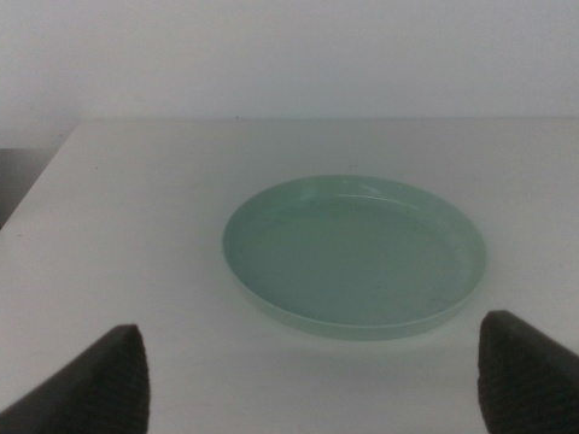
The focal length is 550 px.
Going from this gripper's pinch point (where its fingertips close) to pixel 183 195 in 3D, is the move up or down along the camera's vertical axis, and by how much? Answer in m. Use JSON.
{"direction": "up", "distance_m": 0.050}

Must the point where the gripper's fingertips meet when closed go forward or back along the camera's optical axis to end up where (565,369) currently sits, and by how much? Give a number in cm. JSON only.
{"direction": "back", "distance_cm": 3.1}

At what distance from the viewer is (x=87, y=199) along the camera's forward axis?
1.565 ft

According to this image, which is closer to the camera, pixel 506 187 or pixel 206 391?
pixel 206 391

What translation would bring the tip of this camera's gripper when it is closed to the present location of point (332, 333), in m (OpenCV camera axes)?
(0.019, 0.039, 0.208)

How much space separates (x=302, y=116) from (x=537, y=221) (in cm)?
29.3

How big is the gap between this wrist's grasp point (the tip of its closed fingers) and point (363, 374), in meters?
0.20

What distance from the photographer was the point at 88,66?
1.968 ft

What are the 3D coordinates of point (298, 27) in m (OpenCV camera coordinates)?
(0.010, -0.202, 0.583)

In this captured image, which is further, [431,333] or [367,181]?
[367,181]

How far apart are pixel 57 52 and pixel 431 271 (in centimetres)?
45.7

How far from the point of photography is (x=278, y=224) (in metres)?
0.44

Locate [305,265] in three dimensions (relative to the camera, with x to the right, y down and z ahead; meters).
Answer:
(0.012, 0.035, 0.394)

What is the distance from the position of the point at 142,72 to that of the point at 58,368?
0.38 metres

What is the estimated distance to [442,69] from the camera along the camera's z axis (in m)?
0.61

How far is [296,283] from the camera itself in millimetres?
375

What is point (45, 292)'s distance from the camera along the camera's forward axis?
0.37 metres

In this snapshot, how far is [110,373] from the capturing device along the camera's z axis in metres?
0.10

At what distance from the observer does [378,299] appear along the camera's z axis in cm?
36.1

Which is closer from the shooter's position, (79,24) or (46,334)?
(46,334)

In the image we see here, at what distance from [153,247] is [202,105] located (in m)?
0.26

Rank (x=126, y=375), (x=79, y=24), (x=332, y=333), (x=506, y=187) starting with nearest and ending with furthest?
1. (x=126, y=375)
2. (x=332, y=333)
3. (x=506, y=187)
4. (x=79, y=24)

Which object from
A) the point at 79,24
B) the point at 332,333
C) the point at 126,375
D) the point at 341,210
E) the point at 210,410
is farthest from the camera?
the point at 79,24

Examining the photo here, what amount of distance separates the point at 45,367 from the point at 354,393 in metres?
0.17

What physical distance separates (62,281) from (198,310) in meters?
0.10

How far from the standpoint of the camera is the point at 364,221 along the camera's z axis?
0.45 meters

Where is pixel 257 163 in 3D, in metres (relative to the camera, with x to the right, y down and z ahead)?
(-0.032, -0.053, 0.541)
